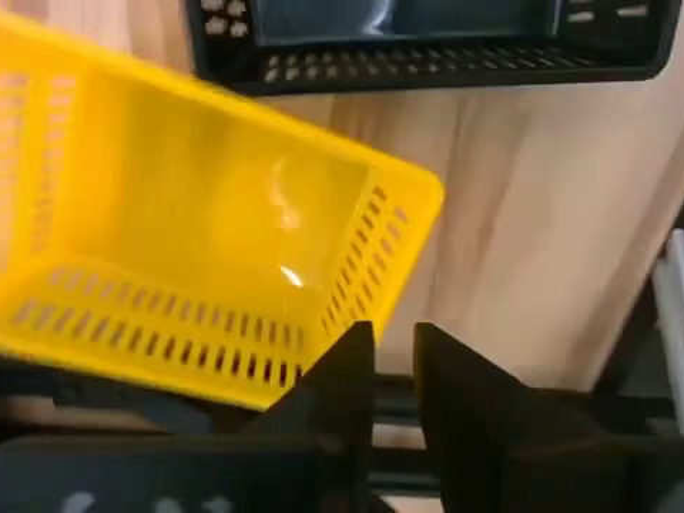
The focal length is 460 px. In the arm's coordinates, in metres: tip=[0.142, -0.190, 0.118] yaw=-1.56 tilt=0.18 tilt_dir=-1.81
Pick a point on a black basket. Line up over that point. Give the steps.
Black basket: pixel (278, 47)
Spot straight below the gripper: (325, 191)
Gap right in the picture ≈ -0.020 m
Gap up in the picture ≈ 0.069 m
Picture right, in the arm's axes = (cos(yaw), sin(yaw)) = (cos(-1.56), sin(-1.56)) = (0.011, -1.000)
Picture up, in the arm's axes = (-sin(yaw), cos(yaw)) = (1.000, 0.011)
Move = gap right × picture right + gap up × picture up = -0.020 × (0.011, -1.000) + 0.069 × (1.000, 0.011) = (0.069, 0.021) m
New position = tip + move = (0.142, -0.190) + (0.069, 0.021) = (0.211, -0.169) m
Distance to move = √(0.069² + 0.021²) = 0.072 m
Lined up to begin with (within 0.02 m)? 0.072 ≥ 0.02, so no
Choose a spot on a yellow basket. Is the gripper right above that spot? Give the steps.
Yellow basket: pixel (180, 232)
Spot straight below the gripper: (325, 191)
Gap right in the picture ≈ -0.078 m
Gap up in the picture ≈ -0.020 m
Picture right, in the arm's axes = (cos(yaw), sin(yaw)) = (cos(-1.56), sin(-1.56)) = (0.011, -1.000)
Picture up, in the arm's axes = (-sin(yaw), cos(yaw)) = (1.000, 0.011)
Move = gap right × picture right + gap up × picture up = -0.078 × (0.011, -1.000) + (-0.020) × (1.000, 0.011) = (-0.021, 0.078) m
New position = tip + move = (0.142, -0.190) + (-0.021, 0.078) = (0.121, -0.112) m
Distance to move = √((-0.021)² + 0.078²) = 0.081 m
Lined up (within 0.02 m)? 0.081 ≥ 0.02, so no
